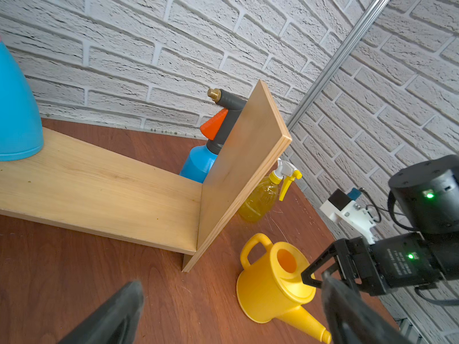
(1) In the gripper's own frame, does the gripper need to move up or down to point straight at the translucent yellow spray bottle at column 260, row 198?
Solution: down
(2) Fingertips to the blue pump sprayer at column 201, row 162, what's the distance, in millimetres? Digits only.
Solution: 335
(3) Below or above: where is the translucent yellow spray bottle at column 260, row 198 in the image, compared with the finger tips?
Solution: above
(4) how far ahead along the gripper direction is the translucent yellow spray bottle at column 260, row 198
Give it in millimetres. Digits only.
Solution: 337
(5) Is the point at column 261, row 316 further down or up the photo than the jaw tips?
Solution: down
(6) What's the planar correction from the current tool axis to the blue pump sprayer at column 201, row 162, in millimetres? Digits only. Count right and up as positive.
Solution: -69, -73
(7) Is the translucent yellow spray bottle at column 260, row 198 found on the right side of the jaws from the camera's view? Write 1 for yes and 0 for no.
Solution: 1
